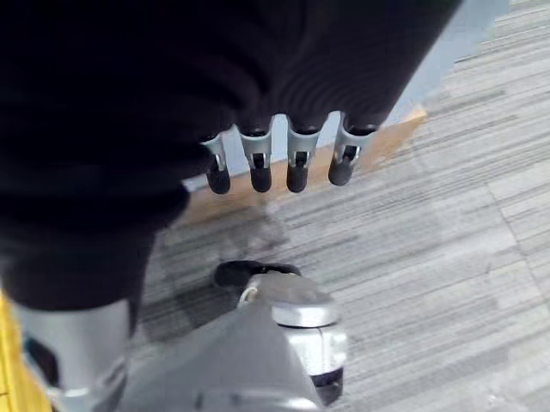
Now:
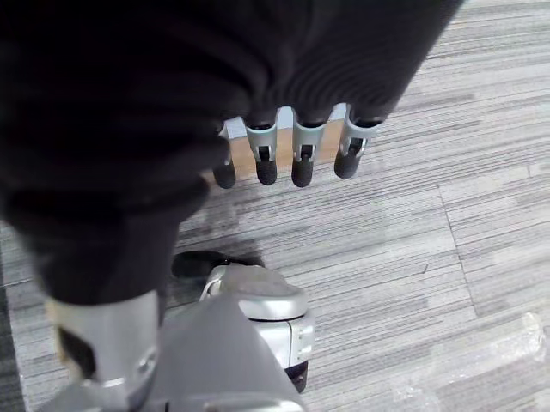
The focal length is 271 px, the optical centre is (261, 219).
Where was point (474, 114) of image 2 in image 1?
[509, 109]
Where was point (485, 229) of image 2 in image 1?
[544, 221]
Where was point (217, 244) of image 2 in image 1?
[274, 258]
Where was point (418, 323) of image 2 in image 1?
[490, 326]
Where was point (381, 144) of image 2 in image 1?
[420, 148]
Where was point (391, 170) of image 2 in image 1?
[435, 172]
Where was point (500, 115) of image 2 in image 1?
[537, 107]
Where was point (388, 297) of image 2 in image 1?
[454, 301]
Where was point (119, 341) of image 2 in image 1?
moved
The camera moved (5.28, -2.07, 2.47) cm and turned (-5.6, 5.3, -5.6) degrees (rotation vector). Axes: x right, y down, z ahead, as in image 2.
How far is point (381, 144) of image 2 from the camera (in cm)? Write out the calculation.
In image 1: (420, 148)
Lens distortion: small
With the camera's turn undone = (420, 148) rotated by (5.6, -5.3, 5.6) degrees = (399, 138)
Disparity in x = 399 − 381 = 18 px
Pixels from centre = 399 − 261 = 138 px
Depth = (focal length × move right − pixels from centre × move ahead) ÷ disparity = (271 × 5.28 − 138 × 2.47) ÷ 18 = (1430.88 − 340.86) ÷ 18 = 1090.02 ÷ 18 = 60.6 cm
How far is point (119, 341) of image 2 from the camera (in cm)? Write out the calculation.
In image 1: it moved, so can't triangulate
Depth by eye ≈ 10.3 cm
